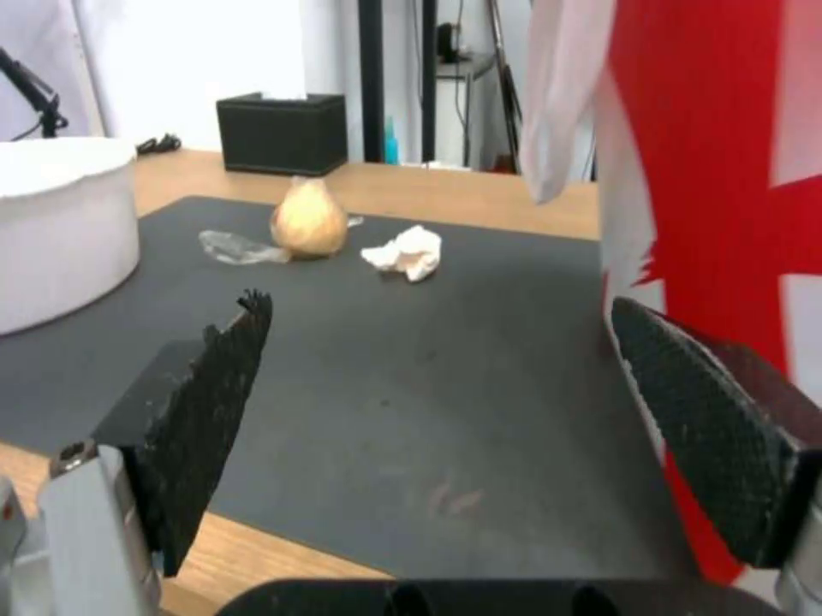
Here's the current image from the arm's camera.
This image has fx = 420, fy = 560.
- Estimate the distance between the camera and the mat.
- About 0.341 m.
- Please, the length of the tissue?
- About 0.072 m.
